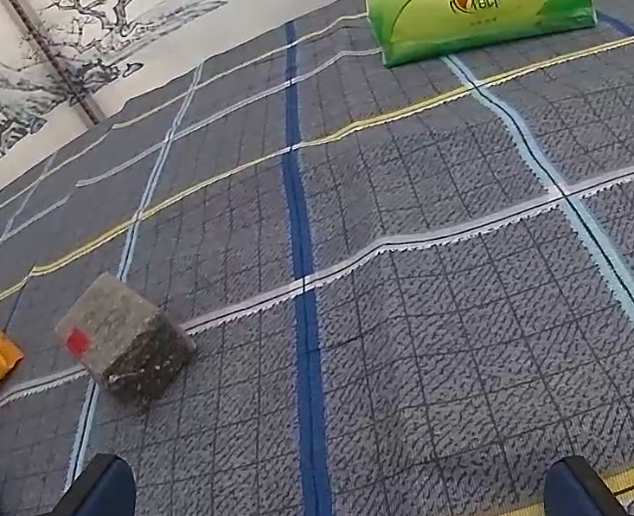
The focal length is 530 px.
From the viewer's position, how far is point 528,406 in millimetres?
128

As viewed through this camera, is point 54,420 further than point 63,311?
No

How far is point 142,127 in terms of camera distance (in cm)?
46.6

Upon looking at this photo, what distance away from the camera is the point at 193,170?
0.334 metres

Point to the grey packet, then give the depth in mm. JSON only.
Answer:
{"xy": [128, 345], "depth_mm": 184}

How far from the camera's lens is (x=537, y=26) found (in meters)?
0.274

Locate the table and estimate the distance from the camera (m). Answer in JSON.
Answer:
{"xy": [509, 328], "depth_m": 0.150}

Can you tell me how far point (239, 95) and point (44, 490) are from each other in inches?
12.47

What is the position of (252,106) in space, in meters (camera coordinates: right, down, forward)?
(-0.047, -0.111, 0.375)

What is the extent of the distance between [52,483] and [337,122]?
23.3 centimetres

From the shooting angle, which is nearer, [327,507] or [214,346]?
[327,507]

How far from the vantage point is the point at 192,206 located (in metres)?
0.296

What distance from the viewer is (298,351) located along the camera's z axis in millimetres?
180

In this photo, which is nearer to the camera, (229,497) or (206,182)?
(229,497)

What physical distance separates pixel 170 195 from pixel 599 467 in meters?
0.280

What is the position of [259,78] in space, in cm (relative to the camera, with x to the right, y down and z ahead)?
(-4.8, -14.7, 41.8)

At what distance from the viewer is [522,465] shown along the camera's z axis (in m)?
0.117

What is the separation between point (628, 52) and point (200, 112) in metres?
0.316

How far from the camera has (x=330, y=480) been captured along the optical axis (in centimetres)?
13.9
